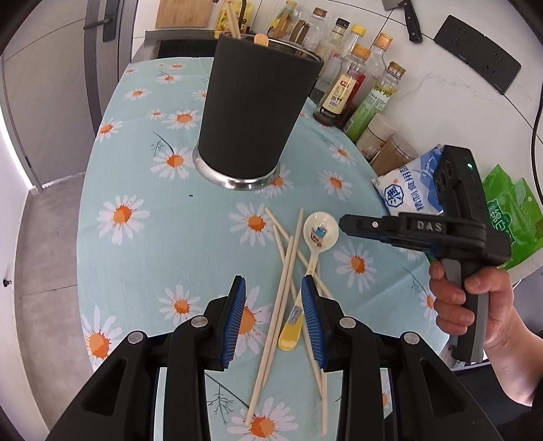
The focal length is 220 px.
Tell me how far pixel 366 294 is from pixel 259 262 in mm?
132

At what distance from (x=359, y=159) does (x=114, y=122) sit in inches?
17.77

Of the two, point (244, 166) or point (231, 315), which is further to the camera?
point (244, 166)

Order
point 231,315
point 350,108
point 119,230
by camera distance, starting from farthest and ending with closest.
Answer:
point 350,108
point 119,230
point 231,315

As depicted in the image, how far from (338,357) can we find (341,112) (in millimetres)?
474

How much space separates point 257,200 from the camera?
0.835ft

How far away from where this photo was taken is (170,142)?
267mm

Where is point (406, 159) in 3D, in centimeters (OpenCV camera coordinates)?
(23.5, -10.8, 31.4)

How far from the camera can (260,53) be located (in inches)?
5.22

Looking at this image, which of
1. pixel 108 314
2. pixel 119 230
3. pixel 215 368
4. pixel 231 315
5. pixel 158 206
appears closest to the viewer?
pixel 215 368

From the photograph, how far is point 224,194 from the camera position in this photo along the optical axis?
245 mm

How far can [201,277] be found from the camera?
0.185 metres

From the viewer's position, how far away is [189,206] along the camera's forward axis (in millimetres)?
222

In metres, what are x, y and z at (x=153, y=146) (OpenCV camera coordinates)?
(-0.162, -0.103, 0.254)

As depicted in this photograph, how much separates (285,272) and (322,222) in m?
0.078

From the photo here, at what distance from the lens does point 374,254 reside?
0.266 metres

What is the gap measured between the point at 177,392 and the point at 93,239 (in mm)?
199

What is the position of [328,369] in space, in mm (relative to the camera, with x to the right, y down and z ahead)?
(21, 54, 63)

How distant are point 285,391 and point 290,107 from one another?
0.857 feet

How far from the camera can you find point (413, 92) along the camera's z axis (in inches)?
12.12

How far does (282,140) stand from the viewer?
231 millimetres

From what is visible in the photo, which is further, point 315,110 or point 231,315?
point 315,110

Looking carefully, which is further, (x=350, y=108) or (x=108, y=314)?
(x=350, y=108)
